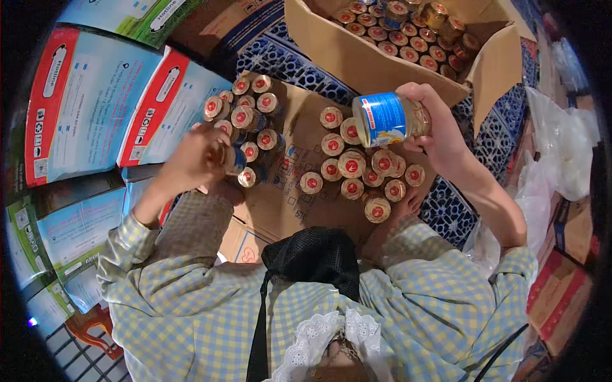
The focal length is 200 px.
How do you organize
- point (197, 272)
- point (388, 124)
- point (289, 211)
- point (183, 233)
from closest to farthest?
point (388, 124) → point (197, 272) → point (183, 233) → point (289, 211)

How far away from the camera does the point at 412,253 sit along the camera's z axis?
0.30 m

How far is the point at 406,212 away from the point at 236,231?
0.48 meters

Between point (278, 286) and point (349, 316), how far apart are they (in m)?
0.15

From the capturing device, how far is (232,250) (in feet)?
1.88

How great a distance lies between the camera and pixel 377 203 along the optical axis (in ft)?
1.08

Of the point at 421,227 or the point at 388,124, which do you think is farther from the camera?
the point at 421,227

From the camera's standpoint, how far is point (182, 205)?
38.2 cm

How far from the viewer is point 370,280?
286 mm

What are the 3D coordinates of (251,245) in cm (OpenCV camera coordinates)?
(-16.2, 15.7, 54.7)

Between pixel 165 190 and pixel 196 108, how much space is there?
0.970 feet

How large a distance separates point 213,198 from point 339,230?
0.29 m

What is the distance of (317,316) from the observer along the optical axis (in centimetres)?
20.6

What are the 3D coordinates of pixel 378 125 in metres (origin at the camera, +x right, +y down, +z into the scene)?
(0.062, -0.057, 0.154)

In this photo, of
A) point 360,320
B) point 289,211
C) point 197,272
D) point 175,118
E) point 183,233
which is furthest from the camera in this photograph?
point 289,211

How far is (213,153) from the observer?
0.28m

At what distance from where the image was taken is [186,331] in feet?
0.50

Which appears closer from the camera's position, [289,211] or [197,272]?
[197,272]

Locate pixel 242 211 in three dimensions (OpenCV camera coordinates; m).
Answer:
(-0.179, 0.056, 0.533)

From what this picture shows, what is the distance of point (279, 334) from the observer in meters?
0.20

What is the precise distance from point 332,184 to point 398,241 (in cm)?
21.5

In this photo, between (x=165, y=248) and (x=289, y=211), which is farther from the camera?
(x=289, y=211)

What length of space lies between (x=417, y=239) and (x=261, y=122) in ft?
1.27
